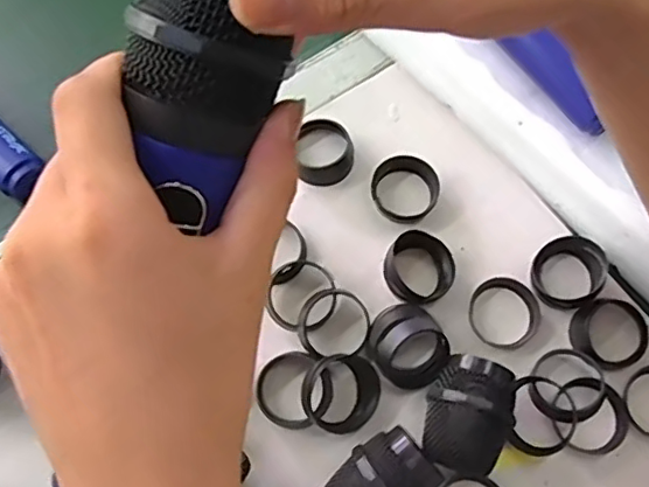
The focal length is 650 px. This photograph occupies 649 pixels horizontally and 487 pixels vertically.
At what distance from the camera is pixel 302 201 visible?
431mm

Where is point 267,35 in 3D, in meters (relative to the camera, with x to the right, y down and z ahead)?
(-0.015, -0.057, 0.180)

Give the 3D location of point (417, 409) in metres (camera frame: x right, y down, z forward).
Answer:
(0.054, 0.096, 0.375)

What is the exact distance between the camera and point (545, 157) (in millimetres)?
397

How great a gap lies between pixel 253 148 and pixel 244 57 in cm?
3.1

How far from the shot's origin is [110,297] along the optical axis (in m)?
0.169

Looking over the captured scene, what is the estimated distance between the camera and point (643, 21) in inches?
8.20

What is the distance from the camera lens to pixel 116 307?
6.65 inches

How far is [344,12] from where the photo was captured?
0.575 feet

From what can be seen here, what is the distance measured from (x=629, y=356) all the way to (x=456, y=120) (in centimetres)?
19.1

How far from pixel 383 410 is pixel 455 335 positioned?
0.220 feet

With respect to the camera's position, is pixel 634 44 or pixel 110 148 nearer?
pixel 110 148

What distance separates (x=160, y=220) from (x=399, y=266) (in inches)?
10.09

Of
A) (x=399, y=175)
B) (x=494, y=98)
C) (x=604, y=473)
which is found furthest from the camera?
(x=399, y=175)

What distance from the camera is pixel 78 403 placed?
17.7cm

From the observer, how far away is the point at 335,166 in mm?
436

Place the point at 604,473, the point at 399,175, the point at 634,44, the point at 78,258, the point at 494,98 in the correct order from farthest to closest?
the point at 399,175 → the point at 494,98 → the point at 604,473 → the point at 634,44 → the point at 78,258

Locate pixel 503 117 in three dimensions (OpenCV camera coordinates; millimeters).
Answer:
(115, -80, 408)

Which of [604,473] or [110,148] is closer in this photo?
[110,148]

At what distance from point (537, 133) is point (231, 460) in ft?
0.952

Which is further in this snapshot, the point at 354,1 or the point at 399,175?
the point at 399,175

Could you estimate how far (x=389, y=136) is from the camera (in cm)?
44.9

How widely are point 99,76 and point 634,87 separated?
0.184 m
